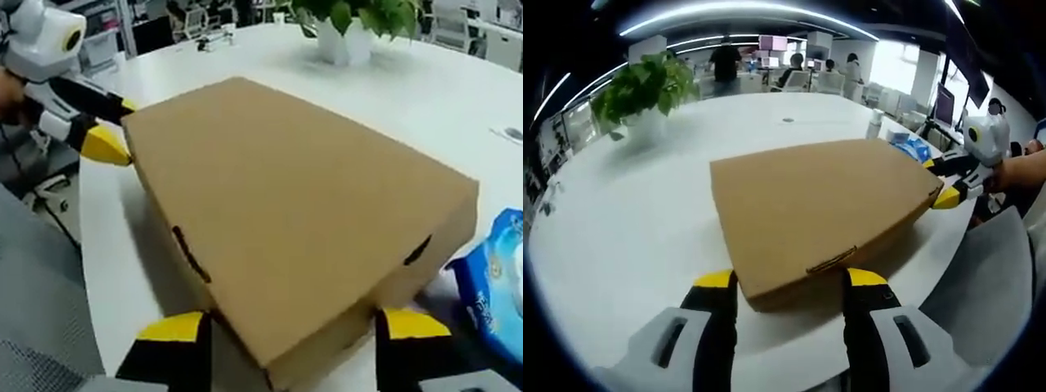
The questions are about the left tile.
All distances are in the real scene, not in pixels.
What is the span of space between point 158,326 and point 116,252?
0.202m

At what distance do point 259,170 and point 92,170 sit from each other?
0.365 m

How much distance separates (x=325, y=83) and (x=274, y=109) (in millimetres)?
389

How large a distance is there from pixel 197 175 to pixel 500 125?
0.487m

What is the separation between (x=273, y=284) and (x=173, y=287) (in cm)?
15.5

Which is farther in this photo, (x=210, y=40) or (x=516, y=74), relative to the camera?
(x=210, y=40)

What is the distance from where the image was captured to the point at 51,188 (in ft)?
6.077

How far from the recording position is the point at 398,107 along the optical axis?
430 millimetres

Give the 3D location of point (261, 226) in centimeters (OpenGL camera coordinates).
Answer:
(0.0, -1.3, -12.4)

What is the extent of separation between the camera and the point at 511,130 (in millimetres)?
342

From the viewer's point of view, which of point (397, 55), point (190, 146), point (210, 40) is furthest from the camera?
point (210, 40)

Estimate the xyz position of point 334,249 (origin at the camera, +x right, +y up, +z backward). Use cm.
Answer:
(2.8, -2.1, -10.9)

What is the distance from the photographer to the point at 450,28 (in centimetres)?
226.4

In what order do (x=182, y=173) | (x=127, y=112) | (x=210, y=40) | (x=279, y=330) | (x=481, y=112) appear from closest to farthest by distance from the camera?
(x=279, y=330)
(x=182, y=173)
(x=127, y=112)
(x=481, y=112)
(x=210, y=40)

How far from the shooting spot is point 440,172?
0.136m

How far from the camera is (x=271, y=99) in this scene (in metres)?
0.235

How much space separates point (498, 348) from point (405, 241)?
110 mm

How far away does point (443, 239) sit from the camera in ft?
0.387

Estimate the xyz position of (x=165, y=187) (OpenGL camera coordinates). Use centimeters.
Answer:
(-5.3, 0.4, -15.4)

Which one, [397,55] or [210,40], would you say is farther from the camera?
[210,40]

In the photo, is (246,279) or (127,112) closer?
(246,279)

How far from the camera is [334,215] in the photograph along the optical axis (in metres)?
0.123

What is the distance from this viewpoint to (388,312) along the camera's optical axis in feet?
0.313
